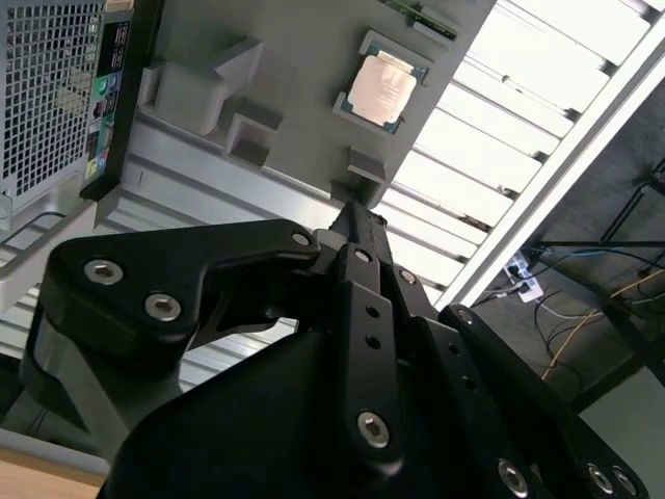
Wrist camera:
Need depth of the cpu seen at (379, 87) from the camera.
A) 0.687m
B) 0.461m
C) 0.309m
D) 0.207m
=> C) 0.309m
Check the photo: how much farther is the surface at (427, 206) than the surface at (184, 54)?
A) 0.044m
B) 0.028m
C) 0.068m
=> C) 0.068m
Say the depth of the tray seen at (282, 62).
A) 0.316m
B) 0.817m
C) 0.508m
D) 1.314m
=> A) 0.316m
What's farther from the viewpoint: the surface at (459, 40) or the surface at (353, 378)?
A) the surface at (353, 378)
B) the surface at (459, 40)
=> B) the surface at (459, 40)
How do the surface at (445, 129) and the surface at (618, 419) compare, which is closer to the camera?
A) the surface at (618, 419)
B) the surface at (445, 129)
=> B) the surface at (445, 129)
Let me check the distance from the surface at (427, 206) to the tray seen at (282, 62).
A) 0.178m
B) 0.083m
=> A) 0.178m
